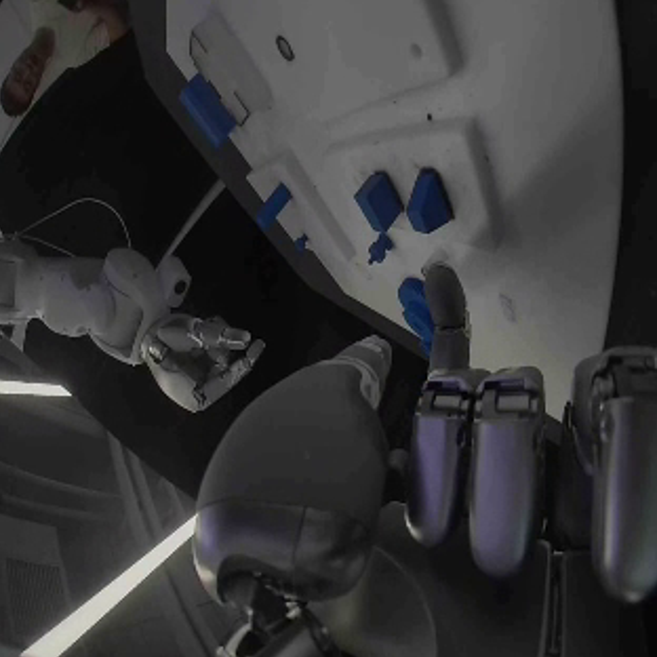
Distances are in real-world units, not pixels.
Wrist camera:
Prompt: What distance is there between the spot at (x=487, y=348) and the spot at (x=544, y=64)? Use a full sentence.
Response: The segment joining the spot at (x=487, y=348) and the spot at (x=544, y=64) has a length of 19.8 cm.

Prompt: How far is it from the spot at (x=182, y=390) over to the spot at (x=594, y=93)? Use a full sentence.
Response: The distance from the spot at (x=182, y=390) to the spot at (x=594, y=93) is 42.3 cm.

Prompt: Which of the spot at (x=584, y=188) and the spot at (x=594, y=93) is the camera farther from? Use a full sentence.
Response: In this photo, of the spot at (x=584, y=188) and the spot at (x=594, y=93), the more distant one is the spot at (x=584, y=188).

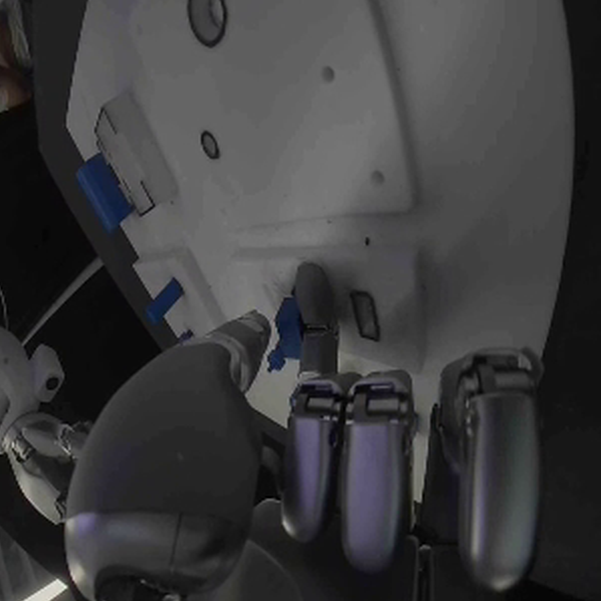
Prompt: What distance is there between the spot at (x=264, y=141) and the spot at (x=284, y=177)? Use a full sentence.
Response: The segment joining the spot at (x=264, y=141) and the spot at (x=284, y=177) has a length of 1.5 cm.

Prompt: How far is it from the spot at (x=133, y=109) over to the spot at (x=161, y=212)? Use a full sentence.
Response: The distance from the spot at (x=133, y=109) to the spot at (x=161, y=212) is 8.0 cm.

Prompt: Which of the spot at (x=336, y=85) and the spot at (x=133, y=109) is the camera farther from? Use a full sentence.
Response: In this photo, of the spot at (x=336, y=85) and the spot at (x=133, y=109), the more distant one is the spot at (x=133, y=109).

